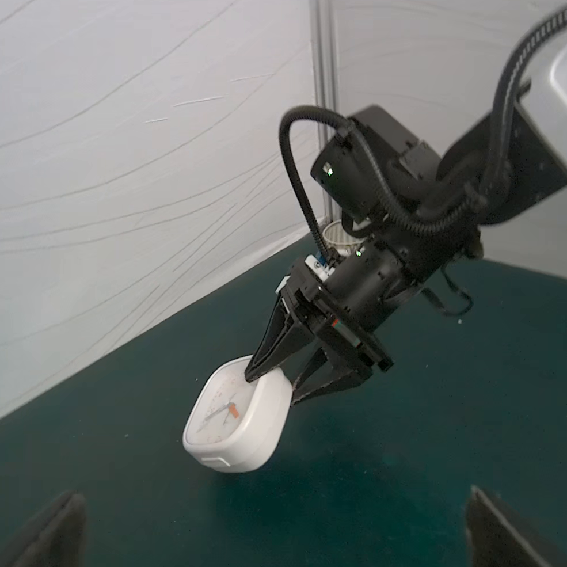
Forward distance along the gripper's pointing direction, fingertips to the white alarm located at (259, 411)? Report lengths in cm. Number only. 18.1
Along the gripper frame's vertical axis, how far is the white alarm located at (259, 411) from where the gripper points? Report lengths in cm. 13.2 down
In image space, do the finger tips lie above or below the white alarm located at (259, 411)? below
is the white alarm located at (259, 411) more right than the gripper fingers no
